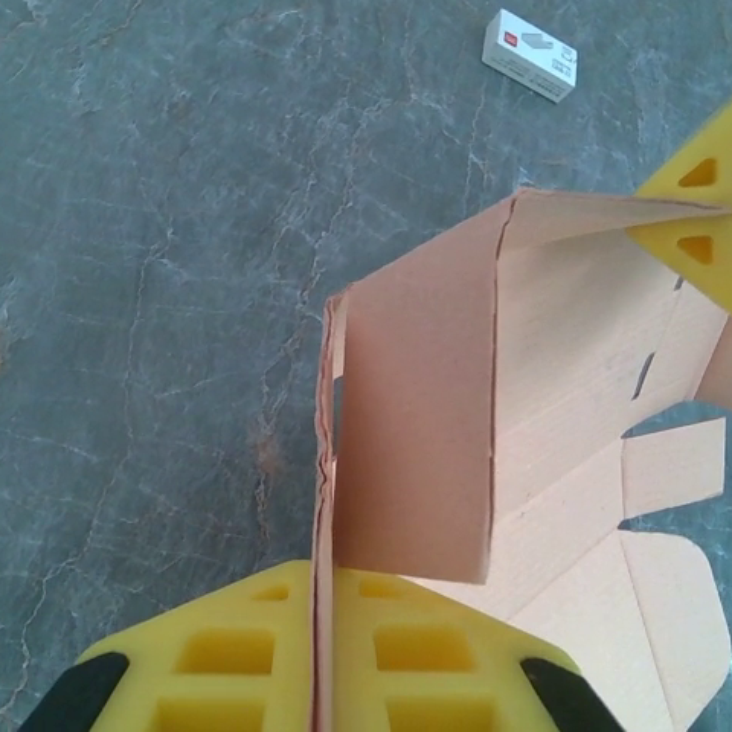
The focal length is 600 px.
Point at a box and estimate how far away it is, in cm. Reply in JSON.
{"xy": [523, 52], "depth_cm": 33.6}
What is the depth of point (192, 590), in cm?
20.2
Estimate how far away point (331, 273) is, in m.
0.26
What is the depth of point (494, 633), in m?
0.07
